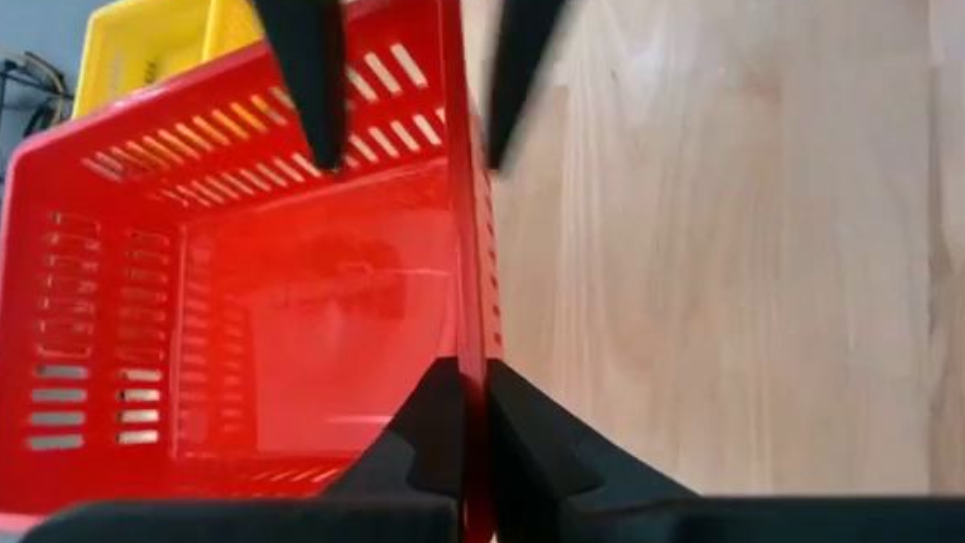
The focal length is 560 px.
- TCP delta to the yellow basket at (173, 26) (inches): left 7.7, up 4.0, forward 13.9
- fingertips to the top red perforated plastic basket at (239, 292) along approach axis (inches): 3.8
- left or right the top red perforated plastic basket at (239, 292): left
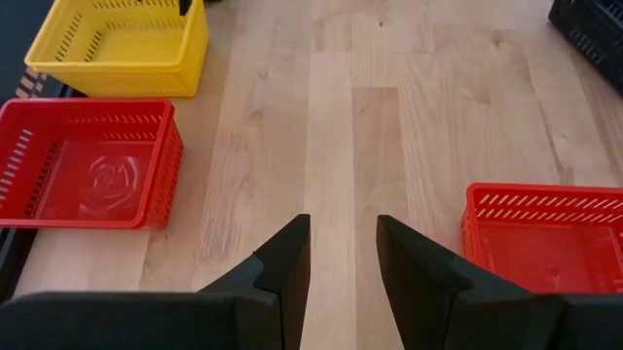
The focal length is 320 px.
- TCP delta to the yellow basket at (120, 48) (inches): left 9.4, up 2.9, forward 11.8
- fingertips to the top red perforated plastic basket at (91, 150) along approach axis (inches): 8.1
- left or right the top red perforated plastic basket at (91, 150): left
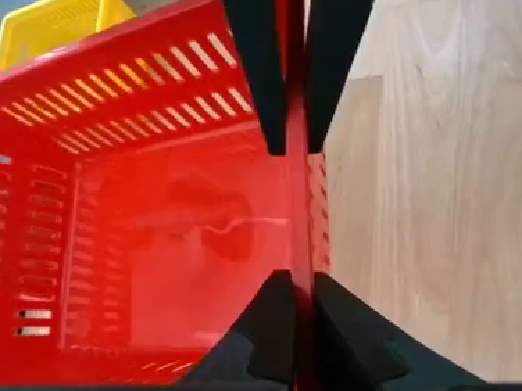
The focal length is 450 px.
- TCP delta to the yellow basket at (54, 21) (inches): left 8.0, up 3.4, forward 14.0
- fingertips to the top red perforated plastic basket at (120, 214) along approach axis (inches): 3.8
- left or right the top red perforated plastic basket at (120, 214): left
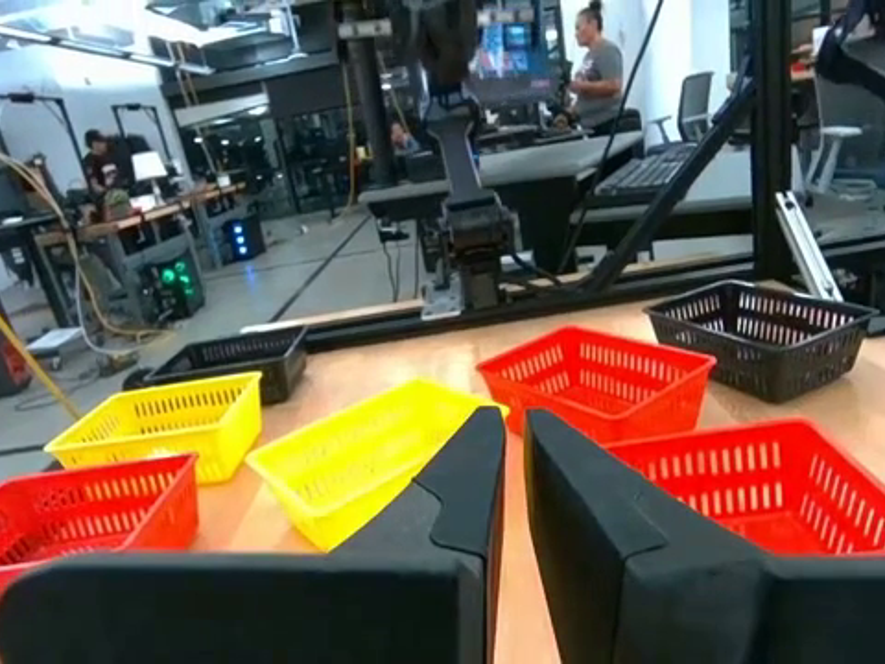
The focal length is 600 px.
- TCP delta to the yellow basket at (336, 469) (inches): left 3.9, down 7.4, forward 11.3
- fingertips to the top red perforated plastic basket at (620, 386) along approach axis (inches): 14.3
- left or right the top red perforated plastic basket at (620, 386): right
